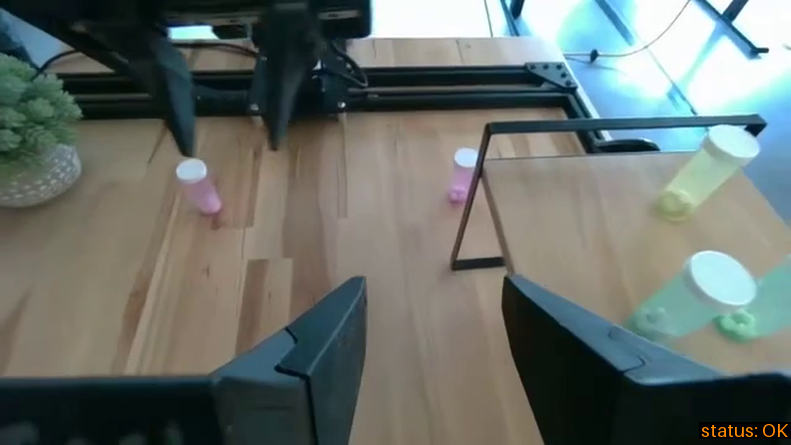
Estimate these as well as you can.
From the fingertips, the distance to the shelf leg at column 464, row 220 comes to 24.0 centimetres.
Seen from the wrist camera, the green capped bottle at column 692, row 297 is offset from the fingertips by 11.6 centimetres to the right.
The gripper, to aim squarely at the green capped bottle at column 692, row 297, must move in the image down.
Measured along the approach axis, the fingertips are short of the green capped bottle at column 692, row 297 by 5.7 centimetres.
